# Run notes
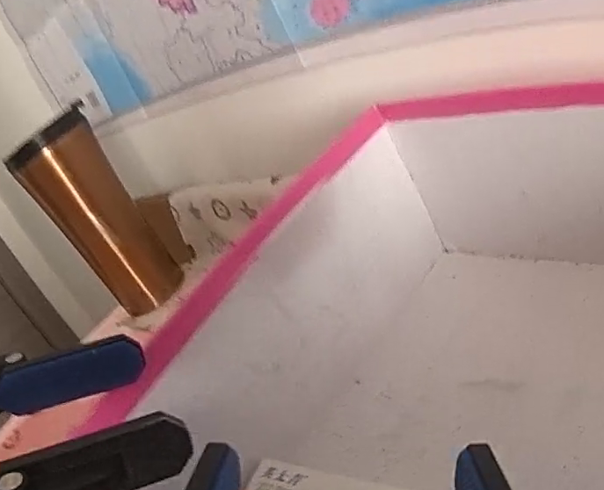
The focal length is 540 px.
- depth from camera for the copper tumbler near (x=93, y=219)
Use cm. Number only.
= 44.9
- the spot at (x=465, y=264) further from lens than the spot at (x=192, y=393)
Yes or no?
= yes
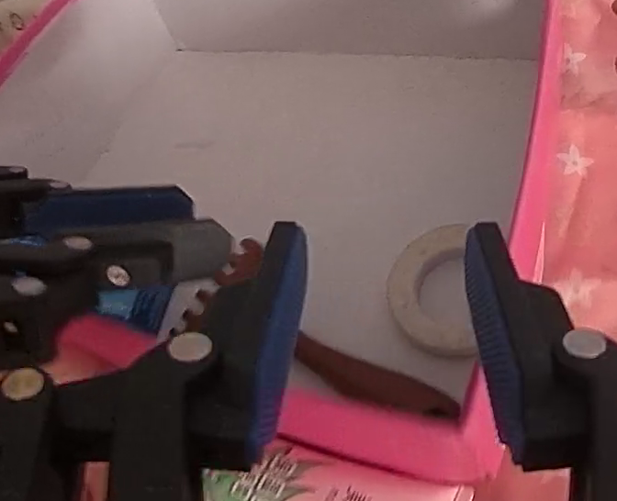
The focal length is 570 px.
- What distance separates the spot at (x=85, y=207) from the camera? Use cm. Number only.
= 18.3
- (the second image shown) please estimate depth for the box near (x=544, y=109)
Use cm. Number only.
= 15.7
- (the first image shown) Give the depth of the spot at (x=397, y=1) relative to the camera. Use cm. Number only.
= 28.0
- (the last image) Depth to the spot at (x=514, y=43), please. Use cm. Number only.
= 29.0
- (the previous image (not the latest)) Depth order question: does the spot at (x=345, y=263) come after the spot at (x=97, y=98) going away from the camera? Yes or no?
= no
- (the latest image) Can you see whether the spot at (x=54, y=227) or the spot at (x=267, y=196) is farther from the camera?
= spot at (x=267, y=196)
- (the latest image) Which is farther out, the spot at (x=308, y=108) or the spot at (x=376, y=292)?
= spot at (x=308, y=108)
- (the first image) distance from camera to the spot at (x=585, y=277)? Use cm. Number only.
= 25.5
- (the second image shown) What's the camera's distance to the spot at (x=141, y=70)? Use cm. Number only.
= 39.0
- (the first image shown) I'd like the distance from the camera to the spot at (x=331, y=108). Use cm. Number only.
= 36.8
